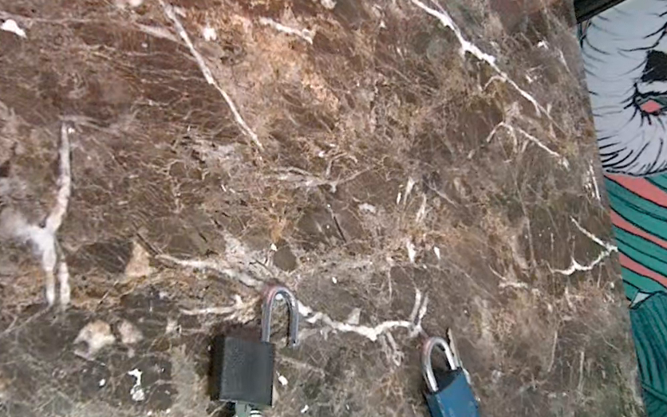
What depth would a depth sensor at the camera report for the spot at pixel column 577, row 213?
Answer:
59.5 centimeters
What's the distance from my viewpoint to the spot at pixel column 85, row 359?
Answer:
19.8 centimeters
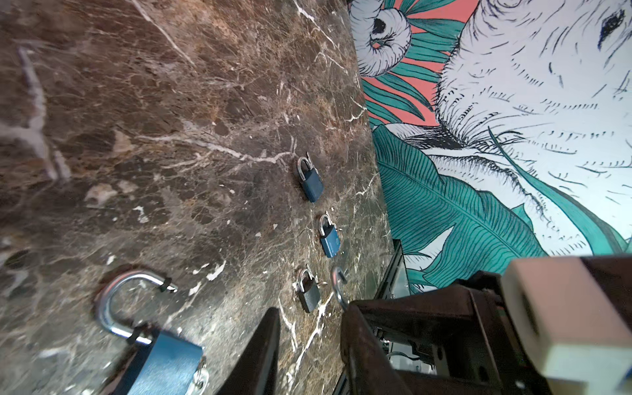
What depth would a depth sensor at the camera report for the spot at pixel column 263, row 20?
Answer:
30.1 centimeters
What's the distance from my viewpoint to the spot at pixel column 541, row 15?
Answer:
47.4 centimeters
